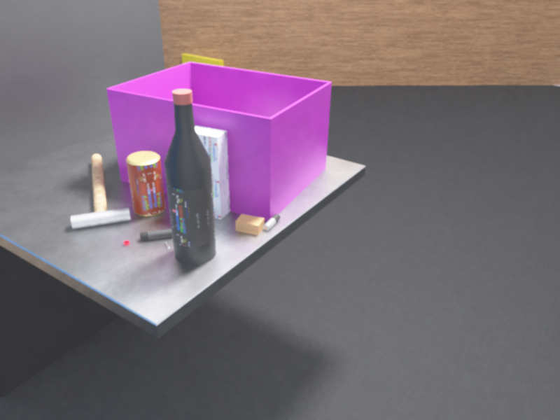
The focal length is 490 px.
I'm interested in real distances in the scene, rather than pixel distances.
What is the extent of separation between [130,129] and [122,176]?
132mm

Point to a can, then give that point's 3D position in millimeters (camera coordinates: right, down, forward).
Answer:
(145,183), at (-267, -54, 966)

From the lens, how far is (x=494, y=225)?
2283mm

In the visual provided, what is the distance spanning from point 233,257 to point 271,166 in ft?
0.636

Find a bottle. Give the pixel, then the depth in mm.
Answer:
(190, 187), 786 mm

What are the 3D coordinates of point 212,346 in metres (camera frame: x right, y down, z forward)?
(-0.220, 0.443, 1.579)

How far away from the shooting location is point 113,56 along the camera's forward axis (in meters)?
1.369

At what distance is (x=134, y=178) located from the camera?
0.964 metres

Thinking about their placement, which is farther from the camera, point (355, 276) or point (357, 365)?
point (355, 276)

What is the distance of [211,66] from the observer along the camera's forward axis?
1.246 m

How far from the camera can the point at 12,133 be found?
1.194 metres

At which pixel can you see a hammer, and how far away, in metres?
(99, 202), 1.003 metres

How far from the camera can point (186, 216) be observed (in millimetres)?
811

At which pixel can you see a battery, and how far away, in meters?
(271, 222), 0.970 meters

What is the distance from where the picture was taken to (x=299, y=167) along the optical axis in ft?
3.515

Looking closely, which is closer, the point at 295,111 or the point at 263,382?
the point at 295,111

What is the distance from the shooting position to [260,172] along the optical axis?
37.50 inches

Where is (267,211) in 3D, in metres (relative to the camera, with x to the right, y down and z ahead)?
(-0.025, 0.002, 0.986)

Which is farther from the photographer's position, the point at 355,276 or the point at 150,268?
the point at 355,276

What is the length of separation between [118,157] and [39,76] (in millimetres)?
322

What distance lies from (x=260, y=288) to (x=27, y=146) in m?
0.951
